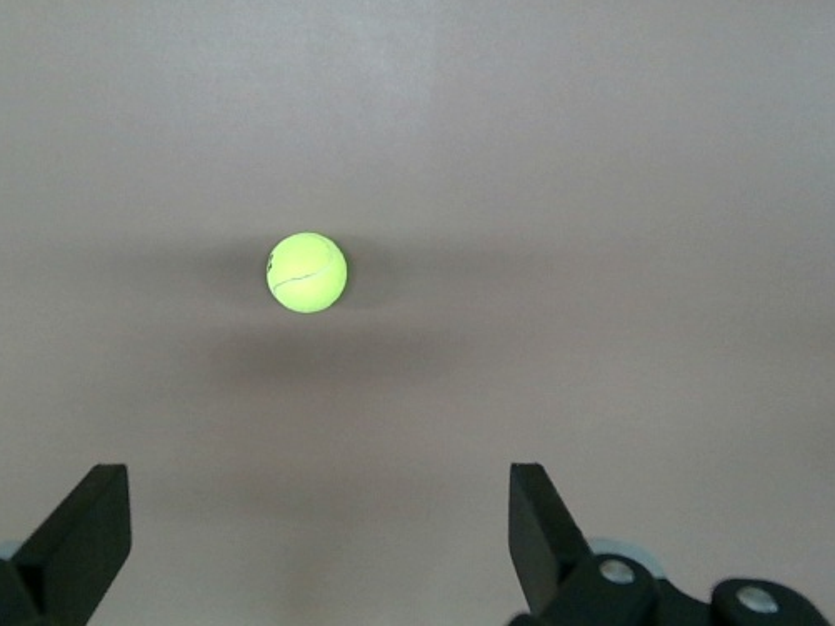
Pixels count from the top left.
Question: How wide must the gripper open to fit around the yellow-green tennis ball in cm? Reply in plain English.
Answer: To fit around the yellow-green tennis ball, the fingers should spread 6.4cm.

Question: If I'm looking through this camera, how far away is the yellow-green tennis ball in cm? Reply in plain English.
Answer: The distance from the camera to the yellow-green tennis ball is 49.9cm.

